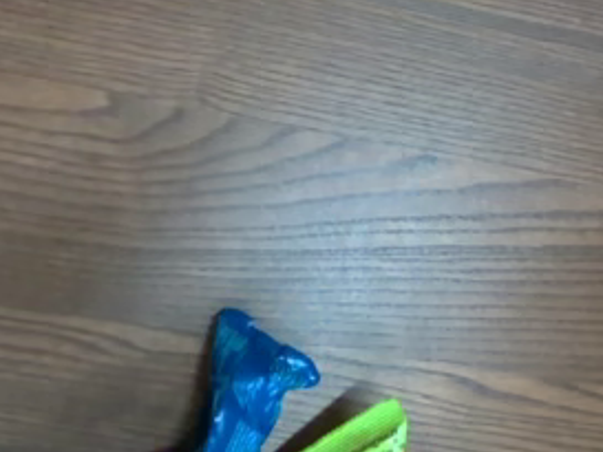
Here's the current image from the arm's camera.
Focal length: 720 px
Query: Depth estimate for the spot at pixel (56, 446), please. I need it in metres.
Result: The distance between the lens and the spot at pixel (56, 446) is 0.378 m.
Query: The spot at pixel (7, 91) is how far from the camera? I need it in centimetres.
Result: The camera sees the spot at pixel (7, 91) at a depth of 38.9 cm.
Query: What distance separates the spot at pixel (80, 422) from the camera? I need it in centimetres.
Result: Looking through the camera, the spot at pixel (80, 422) is about 38.1 cm away.
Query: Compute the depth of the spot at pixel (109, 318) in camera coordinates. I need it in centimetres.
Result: The spot at pixel (109, 318) appears at a camera distance of 38.7 cm.
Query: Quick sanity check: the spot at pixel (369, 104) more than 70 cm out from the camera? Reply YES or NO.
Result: NO.
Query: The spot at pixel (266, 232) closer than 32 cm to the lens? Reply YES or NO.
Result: NO.
